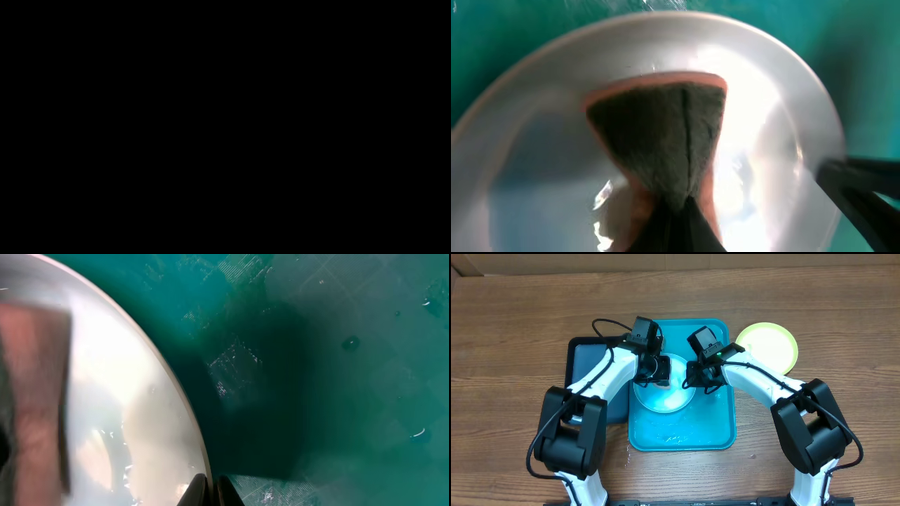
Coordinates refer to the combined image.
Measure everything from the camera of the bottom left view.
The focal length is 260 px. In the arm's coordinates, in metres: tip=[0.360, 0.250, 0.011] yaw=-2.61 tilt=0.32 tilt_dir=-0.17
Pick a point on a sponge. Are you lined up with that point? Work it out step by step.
Sponge: at (14, 411)
Going straight down, the gripper lands at: (217, 471)
Offset right in the picture ~ -0.078 m
Offset up in the picture ~ 0.025 m
Picture right, in the arm's axes = (cos(yaw), sin(yaw)) = (cos(-2.61), sin(-2.61)) = (-0.862, -0.507)
Picture up, in the arm's axes = (-sin(yaw), cos(yaw)) = (0.507, -0.862)
Move = offset right * picture right + offset up * picture up = -0.078 * (-0.862, -0.507) + 0.025 * (0.507, -0.862) = (0.080, 0.018) m
Target = tip + move = (0.360, 0.250) + (0.080, 0.018) = (0.440, 0.268) m
Distance to move = sqrt(0.080**2 + 0.018**2) = 0.082 m
Lined up (within 0.02 m)? 0.082 >= 0.02, so no
